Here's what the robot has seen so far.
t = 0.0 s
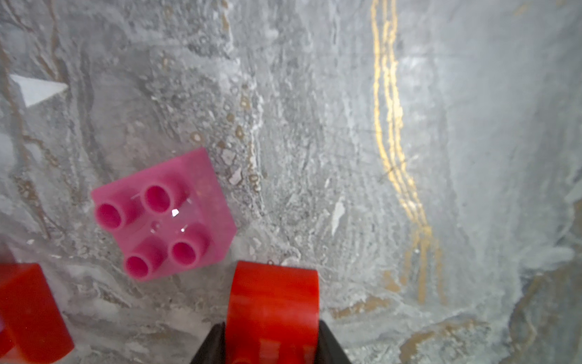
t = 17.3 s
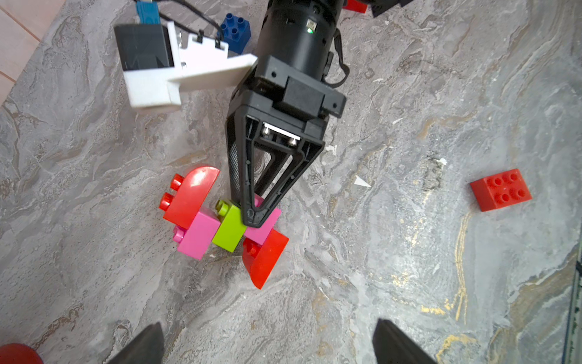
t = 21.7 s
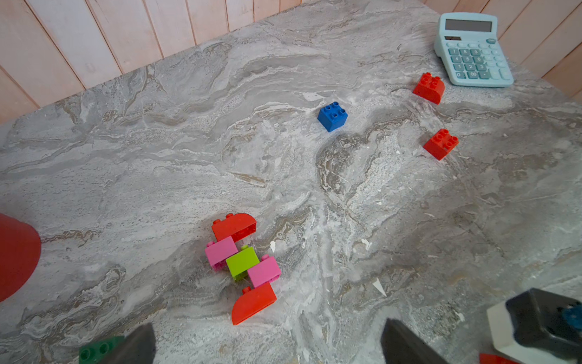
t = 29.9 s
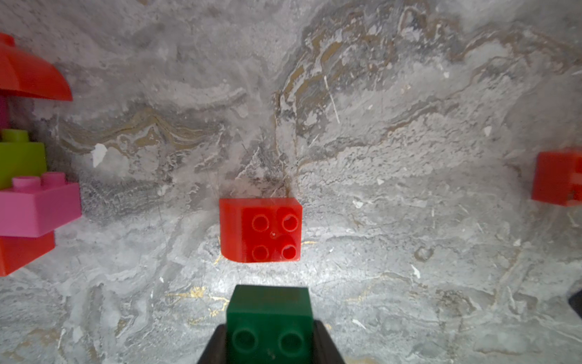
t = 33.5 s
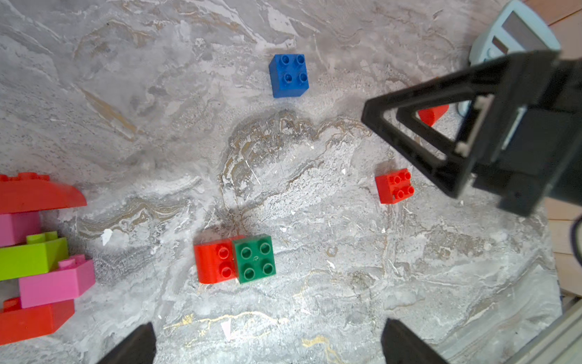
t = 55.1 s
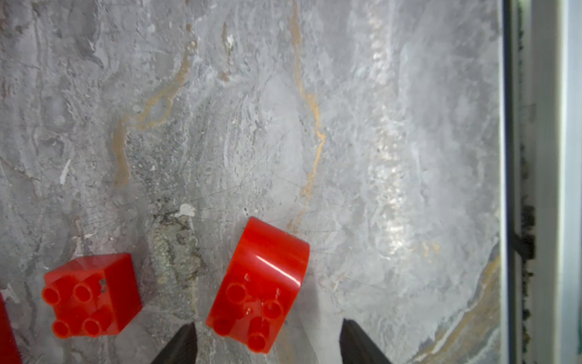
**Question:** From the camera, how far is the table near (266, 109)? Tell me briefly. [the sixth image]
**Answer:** 4.2 inches.

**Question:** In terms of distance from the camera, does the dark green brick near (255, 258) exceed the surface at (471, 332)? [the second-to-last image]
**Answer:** nope

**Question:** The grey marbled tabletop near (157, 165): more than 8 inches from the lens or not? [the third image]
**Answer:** yep

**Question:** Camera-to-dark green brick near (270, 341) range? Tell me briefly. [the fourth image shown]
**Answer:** 3.1 inches.

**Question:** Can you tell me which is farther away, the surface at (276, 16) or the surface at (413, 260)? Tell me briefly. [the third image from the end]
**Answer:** That would be the surface at (413, 260).

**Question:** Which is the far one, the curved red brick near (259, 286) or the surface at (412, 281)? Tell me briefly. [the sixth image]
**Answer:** That's the surface at (412, 281).

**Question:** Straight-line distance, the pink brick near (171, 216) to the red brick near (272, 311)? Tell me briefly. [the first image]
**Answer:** About 1.7 inches apart.

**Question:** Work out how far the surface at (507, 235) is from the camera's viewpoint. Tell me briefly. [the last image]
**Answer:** It's roughly 4.5 inches from the lens.

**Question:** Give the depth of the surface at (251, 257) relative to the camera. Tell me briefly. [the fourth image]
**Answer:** Around 5.0 inches.

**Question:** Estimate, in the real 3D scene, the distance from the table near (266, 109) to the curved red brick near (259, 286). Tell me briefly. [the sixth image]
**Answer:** ~2.8 inches

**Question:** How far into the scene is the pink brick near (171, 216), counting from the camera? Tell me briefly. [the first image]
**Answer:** The camera is 2.5 inches from the pink brick near (171, 216).

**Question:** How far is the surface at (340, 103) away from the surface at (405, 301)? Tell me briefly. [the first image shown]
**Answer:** They're about 2.9 inches apart.

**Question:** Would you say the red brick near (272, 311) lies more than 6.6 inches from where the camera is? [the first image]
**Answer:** nope

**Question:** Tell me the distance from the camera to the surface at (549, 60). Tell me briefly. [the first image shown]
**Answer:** Looks like 2.8 inches.

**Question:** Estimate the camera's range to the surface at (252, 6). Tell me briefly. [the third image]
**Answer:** About 18.8 inches from the camera.

